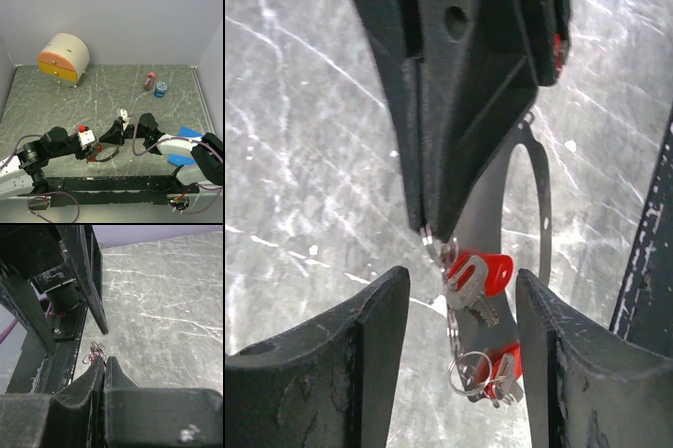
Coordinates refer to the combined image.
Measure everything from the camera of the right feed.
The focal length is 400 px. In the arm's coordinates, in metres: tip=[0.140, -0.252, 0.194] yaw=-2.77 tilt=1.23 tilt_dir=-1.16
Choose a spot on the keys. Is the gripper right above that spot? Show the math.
Keys: at (480, 273)
Spot straight below the gripper: (471, 290)
Gap right in the image ≈ 0.003 m
Gap up in the image ≈ 0.007 m
Image right, in the arm's axes = (cos(yaw), sin(yaw)) = (cos(-2.77), sin(-2.77)) = (-0.932, -0.363)
Image up, in the arm's axes = (-sin(yaw), cos(yaw)) = (0.363, -0.932)
Move = gap right × image right + gap up × image up = 0.003 × (-0.932, -0.363) + 0.007 × (0.363, -0.932) = (0.000, -0.008) m
New position = tip + move = (0.140, -0.252) + (0.000, -0.008) = (0.140, -0.260) m
Distance to move = √(0.000² + (-0.008)²) = 0.008 m
Lined up (within 0.02 m)? 0.008 < 0.02, so yes
